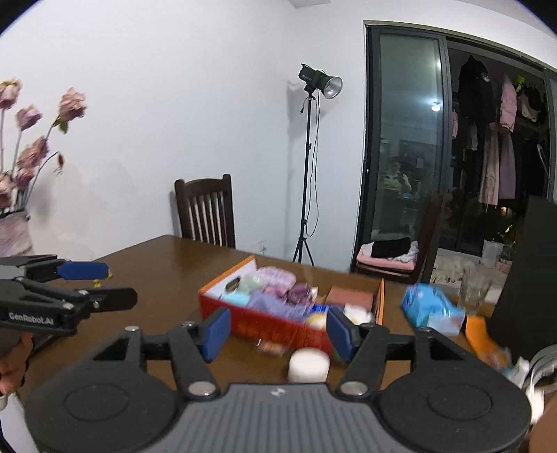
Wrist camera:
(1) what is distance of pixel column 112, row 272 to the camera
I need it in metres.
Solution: 0.657 metres.
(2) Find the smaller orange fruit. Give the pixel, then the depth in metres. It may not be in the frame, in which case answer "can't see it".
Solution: can't see it
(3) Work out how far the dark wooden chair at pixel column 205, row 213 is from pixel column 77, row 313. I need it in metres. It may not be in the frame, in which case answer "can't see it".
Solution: 1.083 metres.
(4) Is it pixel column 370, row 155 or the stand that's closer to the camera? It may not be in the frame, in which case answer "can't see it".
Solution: The stand.
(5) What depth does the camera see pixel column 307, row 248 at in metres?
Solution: 2.037 metres.
